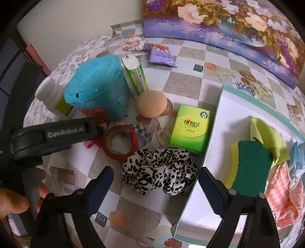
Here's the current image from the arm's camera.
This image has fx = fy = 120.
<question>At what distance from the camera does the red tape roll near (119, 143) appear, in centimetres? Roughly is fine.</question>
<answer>The camera is 18 centimetres from the red tape roll near (119, 143).</answer>
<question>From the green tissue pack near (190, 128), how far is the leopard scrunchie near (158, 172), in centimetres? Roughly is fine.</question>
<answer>About 7 centimetres apart.</answer>
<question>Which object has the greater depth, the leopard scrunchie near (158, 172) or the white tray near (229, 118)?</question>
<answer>The white tray sits farther back.</answer>
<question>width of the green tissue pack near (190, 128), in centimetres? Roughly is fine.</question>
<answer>Just about 5 centimetres.</answer>
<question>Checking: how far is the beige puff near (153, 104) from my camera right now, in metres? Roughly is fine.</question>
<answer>The camera is 0.18 metres from the beige puff near (153, 104).</answer>
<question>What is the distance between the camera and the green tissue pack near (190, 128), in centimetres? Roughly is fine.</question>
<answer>Roughly 14 centimetres from the viewpoint.</answer>
